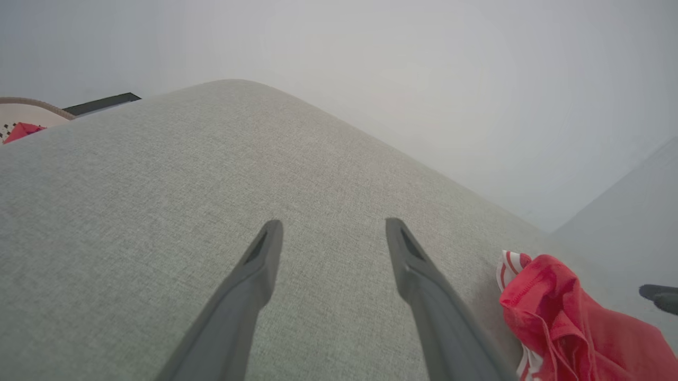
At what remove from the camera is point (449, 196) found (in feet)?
1.222

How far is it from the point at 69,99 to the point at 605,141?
1391 millimetres

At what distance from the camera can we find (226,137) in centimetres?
29.3

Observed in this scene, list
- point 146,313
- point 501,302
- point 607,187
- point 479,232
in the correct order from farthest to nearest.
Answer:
point 607,187, point 479,232, point 501,302, point 146,313

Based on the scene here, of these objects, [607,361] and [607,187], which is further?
[607,187]

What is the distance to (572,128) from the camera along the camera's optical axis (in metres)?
0.583

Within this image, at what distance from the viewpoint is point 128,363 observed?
0.439ft

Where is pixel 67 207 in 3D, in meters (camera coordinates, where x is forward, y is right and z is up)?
(0.177, -0.192, -0.017)

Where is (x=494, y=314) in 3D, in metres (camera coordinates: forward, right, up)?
(0.237, 0.145, -0.122)

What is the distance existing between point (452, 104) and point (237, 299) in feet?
2.202

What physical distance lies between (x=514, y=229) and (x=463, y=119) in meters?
0.359

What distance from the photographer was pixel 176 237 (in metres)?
0.189

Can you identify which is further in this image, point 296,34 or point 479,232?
point 296,34

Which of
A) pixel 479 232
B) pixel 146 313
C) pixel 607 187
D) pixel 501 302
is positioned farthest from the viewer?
pixel 607 187

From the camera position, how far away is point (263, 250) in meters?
0.090

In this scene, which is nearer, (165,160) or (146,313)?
(146,313)

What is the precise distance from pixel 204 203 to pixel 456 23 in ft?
1.965

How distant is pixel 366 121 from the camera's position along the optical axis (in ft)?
2.299

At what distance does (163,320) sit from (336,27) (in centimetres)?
64.5

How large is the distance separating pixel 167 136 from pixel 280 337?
22.2 cm

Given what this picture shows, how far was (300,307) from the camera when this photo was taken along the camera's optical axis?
0.186 meters

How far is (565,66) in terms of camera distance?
20.43 inches

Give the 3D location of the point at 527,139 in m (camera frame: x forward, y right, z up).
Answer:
(0.622, 0.462, 0.107)
